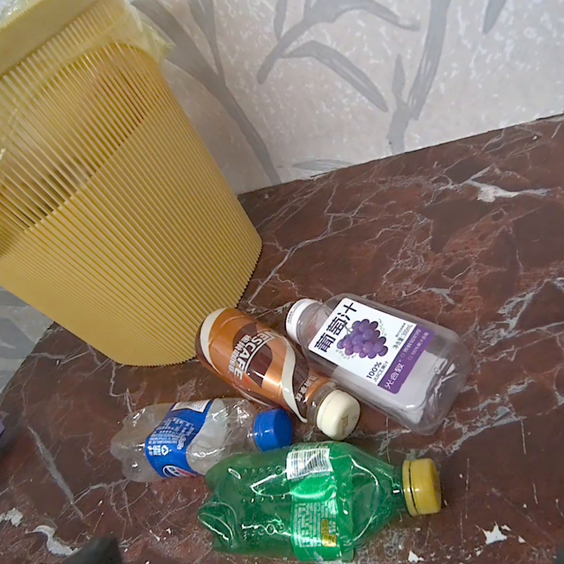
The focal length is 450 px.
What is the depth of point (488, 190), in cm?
44.4
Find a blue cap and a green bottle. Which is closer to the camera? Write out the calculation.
Blue cap: at (273, 426), depth ~ 34.6 cm
Green bottle: at (300, 502), depth ~ 29.5 cm
Comparison: 29.5 < 34.6
Closer to the camera: green bottle
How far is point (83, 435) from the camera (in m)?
0.502
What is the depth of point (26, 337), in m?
0.770
